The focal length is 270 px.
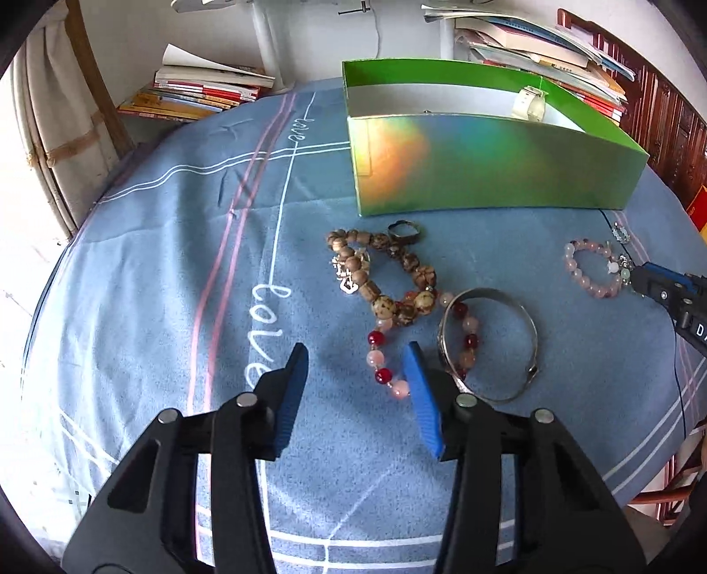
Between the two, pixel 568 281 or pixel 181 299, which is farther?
pixel 181 299

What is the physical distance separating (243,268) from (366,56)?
1.781 feet

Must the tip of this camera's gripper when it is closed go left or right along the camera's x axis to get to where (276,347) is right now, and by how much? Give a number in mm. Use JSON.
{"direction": "left", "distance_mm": 40}

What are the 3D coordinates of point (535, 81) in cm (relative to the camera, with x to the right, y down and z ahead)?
(24.4, -26.7, 22.6)

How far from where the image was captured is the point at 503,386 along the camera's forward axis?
0.111 metres

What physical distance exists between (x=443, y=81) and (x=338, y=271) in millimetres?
280

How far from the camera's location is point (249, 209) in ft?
0.675

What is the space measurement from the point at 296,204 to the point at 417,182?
9.4 centimetres

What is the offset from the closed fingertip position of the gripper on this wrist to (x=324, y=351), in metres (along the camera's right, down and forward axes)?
(-0.014, 0.001, 0.003)

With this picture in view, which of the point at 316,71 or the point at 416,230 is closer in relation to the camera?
the point at 416,230

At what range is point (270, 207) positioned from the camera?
20.3 centimetres

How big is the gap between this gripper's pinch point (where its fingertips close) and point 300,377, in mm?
35

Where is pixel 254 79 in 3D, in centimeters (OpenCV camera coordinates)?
(-17.1, -34.9, 35.3)

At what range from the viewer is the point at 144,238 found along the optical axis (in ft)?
0.689

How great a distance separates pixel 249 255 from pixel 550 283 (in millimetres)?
200

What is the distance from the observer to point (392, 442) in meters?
0.104

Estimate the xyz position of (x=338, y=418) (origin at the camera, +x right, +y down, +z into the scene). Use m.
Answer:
(-0.007, 0.063, 0.113)

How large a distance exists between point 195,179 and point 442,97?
0.309 meters

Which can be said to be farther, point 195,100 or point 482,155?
point 195,100

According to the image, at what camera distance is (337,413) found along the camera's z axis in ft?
0.377

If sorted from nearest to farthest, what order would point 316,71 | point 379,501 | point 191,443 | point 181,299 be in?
point 191,443 < point 379,501 < point 181,299 < point 316,71

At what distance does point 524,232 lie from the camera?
16.3 centimetres

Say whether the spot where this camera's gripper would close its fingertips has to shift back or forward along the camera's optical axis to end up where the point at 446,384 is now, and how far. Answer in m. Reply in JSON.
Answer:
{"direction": "back", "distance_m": 0.046}

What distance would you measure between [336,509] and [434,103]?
388mm

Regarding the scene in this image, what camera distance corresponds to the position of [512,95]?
0.825 ft

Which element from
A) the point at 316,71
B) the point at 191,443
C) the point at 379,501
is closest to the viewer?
the point at 191,443

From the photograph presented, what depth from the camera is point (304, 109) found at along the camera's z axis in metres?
0.323
